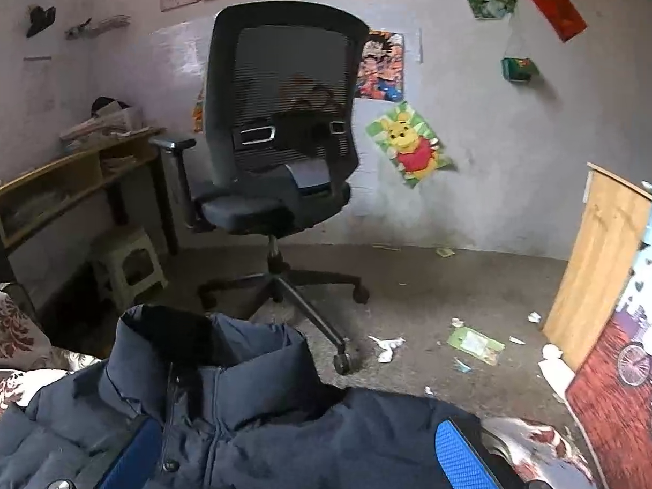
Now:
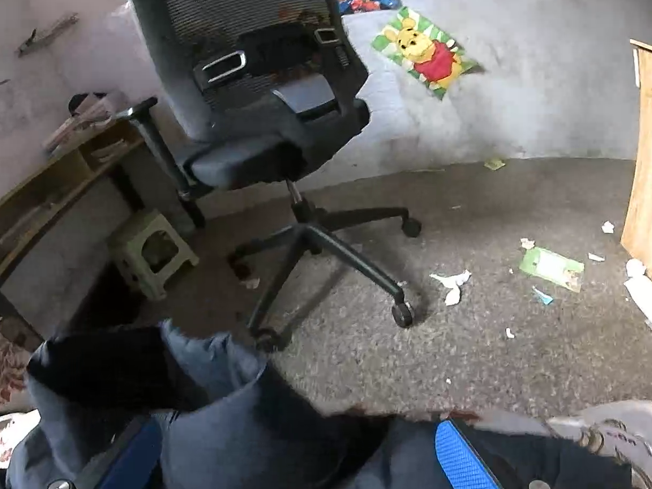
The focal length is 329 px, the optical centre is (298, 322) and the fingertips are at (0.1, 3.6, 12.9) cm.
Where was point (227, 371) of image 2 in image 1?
[282, 339]
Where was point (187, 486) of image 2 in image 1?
[226, 410]
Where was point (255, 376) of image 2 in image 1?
[297, 342]
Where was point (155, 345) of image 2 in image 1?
[209, 327]
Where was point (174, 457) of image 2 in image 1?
[219, 392]
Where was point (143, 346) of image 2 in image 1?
[198, 322]
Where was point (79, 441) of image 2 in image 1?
[148, 376]
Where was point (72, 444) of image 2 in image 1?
[142, 377]
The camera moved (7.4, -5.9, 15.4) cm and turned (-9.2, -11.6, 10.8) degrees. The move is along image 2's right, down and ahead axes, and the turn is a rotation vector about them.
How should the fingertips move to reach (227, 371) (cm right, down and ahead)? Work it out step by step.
In image 1: (282, 339)
Lens distortion: small
With the camera's turn undone = (282, 339) rotated by (9.2, 11.6, -10.8) degrees = (347, 282)
Parallax in x = 347 - 227 = 120 px
Pixels from centre = 347 - 298 = 49 px
Depth = (focal length * move right - pixels from centre * move ahead) / parallax = (329 * 7.4 - 49 * 15.4) / 120 = (2434.6 - 754.6) / 120 = 1680 / 120 = 14.0 cm
Right of the camera = (x - centre x) * depth / focal length = (227 - 298) * 14.0 / 329 = -3.0 cm
Down from the camera = (y - centre y) * depth / focal length = (371 - 322) * 14.0 / 329 = 2.1 cm
From the fingertips = (right, down, depth) - fingertips = (-3.0, 2.1, 14.0) - (0.1, 3.6, 12.9) = (-3.1, -1.5, 1.1) cm
If I closed now, would that point be between the fingertips? maybe
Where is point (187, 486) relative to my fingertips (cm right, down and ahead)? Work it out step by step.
In image 1: (226, 410)
Lens distortion: too large to triangulate
Estimated depth ≈ 17.6 cm
Right of the camera ≈ -6.8 cm
Down from the camera ≈ 10.0 cm
From the fingertips = (right, down, depth) - fingertips = (-6.8, 10.0, 17.6) - (0.1, 3.6, 12.9) = (-6.9, 6.4, 4.7) cm
If I closed now, would that point be between the fingertips? no
